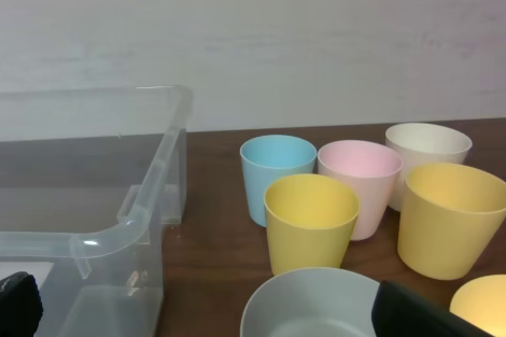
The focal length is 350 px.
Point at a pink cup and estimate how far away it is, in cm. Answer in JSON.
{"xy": [361, 163], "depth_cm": 35.7}
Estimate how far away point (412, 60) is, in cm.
54.9
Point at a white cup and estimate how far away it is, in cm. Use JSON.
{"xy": [437, 138], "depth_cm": 37.2}
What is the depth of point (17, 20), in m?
0.53
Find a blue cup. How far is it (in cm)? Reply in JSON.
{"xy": [277, 156], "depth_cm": 38.3}
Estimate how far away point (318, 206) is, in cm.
31.2
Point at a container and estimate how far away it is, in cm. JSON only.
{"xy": [18, 181], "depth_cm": 47.8}
